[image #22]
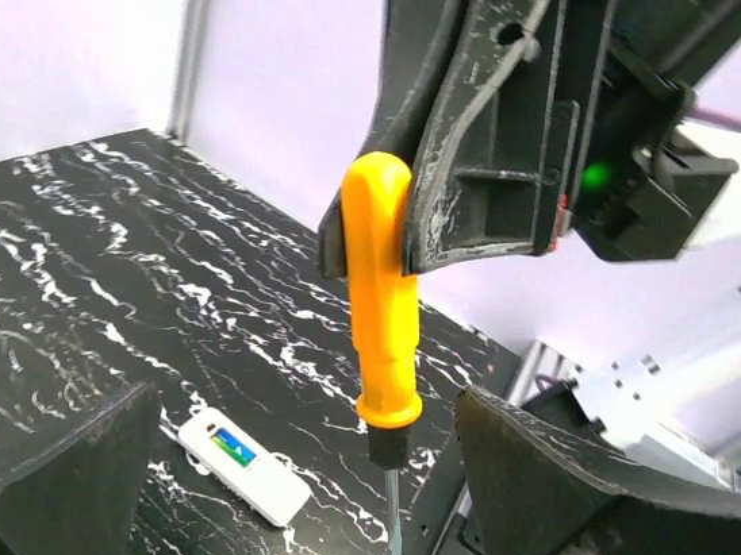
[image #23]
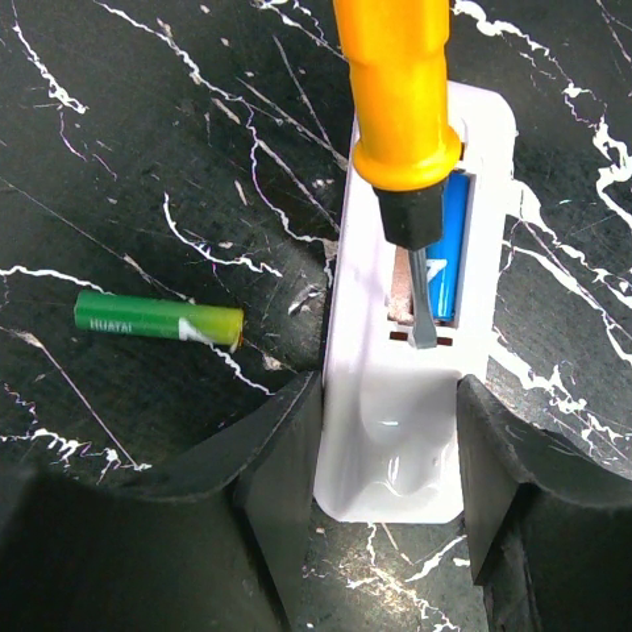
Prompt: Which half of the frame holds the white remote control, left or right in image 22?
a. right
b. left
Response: b

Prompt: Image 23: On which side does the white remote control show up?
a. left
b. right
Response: b

